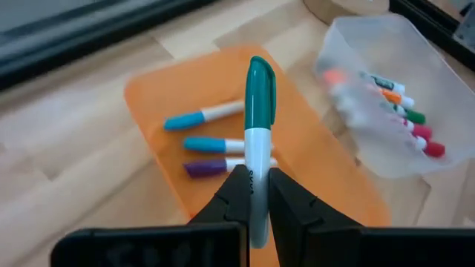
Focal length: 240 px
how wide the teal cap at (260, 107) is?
0.5 inches

